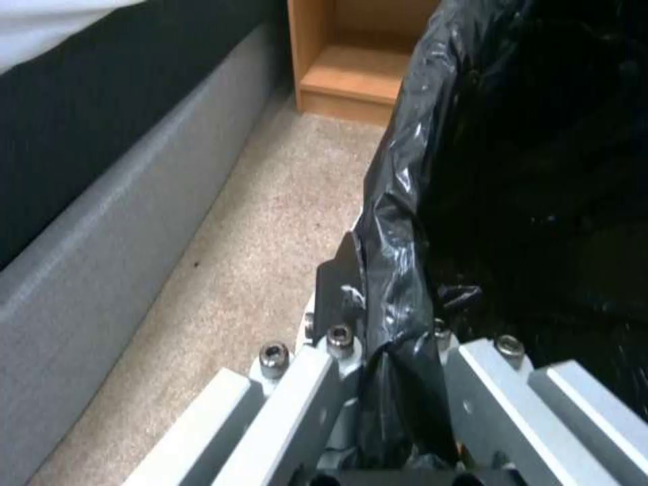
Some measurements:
Q: Is point (383, 92) further back in the scene than point (285, 206)?
A: yes
Q: Give the depth of point (97, 183) relative to the camera.
A: 432mm
Q: Please report the distance between the lens and point (275, 206).
A: 664mm
Q: Range to point (117, 428)?
A: 433mm
Q: Compute the depth of point (212, 366) in camera coordinates.
A: 476mm
